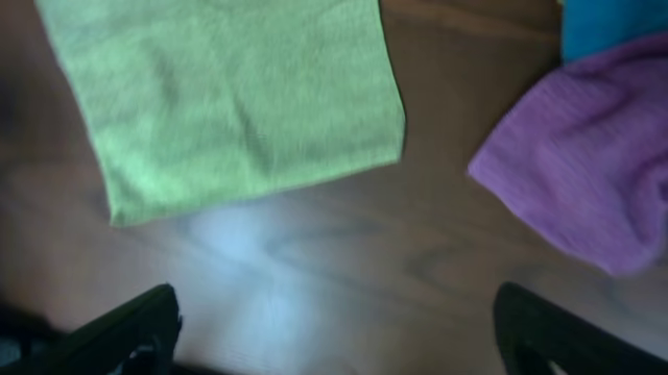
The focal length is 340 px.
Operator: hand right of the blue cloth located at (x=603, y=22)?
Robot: No.
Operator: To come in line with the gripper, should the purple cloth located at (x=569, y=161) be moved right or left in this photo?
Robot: left
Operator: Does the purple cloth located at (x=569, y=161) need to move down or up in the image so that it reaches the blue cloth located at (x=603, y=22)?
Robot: up
